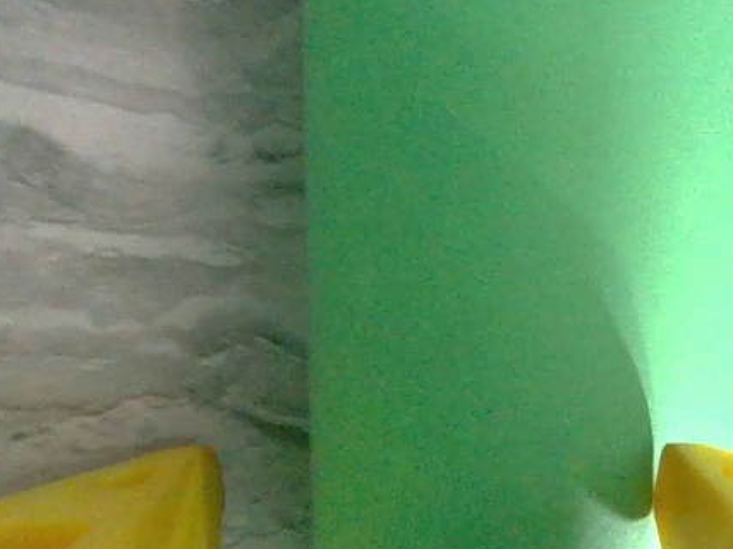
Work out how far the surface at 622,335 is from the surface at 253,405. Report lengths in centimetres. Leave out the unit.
5.3
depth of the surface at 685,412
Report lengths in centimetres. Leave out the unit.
9.7
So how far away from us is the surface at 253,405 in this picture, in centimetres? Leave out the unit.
10.2
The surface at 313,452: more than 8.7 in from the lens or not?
No.
